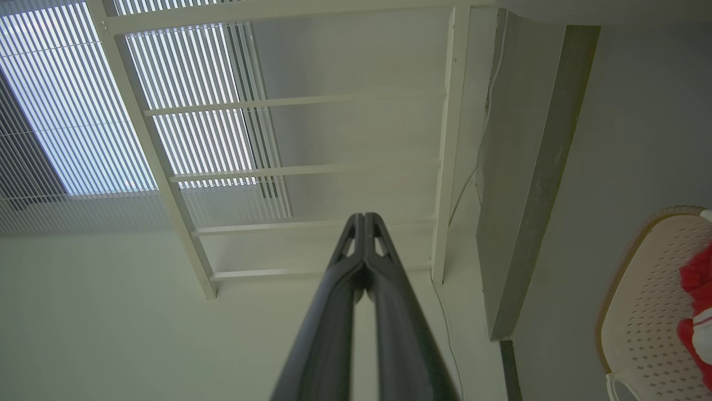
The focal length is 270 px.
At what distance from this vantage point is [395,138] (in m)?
1.01

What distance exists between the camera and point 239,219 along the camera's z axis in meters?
1.15

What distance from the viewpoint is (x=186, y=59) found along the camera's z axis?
2.549 feet

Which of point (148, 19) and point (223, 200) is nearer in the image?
point (148, 19)

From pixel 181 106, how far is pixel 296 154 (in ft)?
1.30

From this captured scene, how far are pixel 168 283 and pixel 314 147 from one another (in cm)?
79.1

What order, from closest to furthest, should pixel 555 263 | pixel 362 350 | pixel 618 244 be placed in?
pixel 618 244, pixel 555 263, pixel 362 350

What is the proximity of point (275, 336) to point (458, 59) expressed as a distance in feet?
3.42

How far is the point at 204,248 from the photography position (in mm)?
1072

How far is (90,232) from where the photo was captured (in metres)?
1.19

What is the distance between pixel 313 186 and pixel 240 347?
0.64 metres

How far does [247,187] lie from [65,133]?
0.74 meters

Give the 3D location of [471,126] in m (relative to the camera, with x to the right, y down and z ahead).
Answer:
(0.404, -0.253, 0.931)

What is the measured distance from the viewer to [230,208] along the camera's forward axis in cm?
112.9

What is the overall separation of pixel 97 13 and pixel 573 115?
1.14m

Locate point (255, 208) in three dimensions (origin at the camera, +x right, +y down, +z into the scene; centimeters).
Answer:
(-41.6, 3.6, 112.7)

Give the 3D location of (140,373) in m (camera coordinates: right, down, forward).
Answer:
(-0.778, 0.628, 0.936)

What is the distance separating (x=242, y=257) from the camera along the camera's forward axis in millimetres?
1058

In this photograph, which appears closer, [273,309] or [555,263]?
[555,263]

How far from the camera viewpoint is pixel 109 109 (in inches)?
37.77

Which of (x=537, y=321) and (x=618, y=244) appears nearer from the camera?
(x=618, y=244)

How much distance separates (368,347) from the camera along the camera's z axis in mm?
942

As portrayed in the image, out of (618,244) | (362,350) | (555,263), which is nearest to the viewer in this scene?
(618,244)
